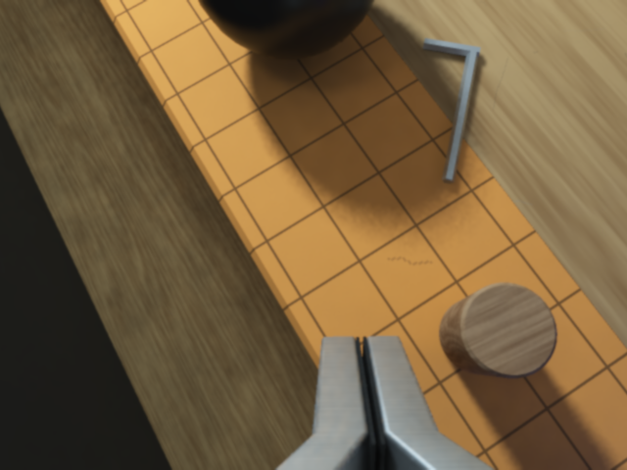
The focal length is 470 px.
the hex key near (461, 99) distance to camera: 5.6in
the surface at (406, 78) camera range: 5.9in
more remote of the surface at (249, 270) and the cylinder near (500, 332): the surface at (249, 270)
distance the cylinder near (500, 332) to the hex key near (461, 99): 3.0in
distant one of the surface at (445, 303), the surface at (156, 159): the surface at (156, 159)
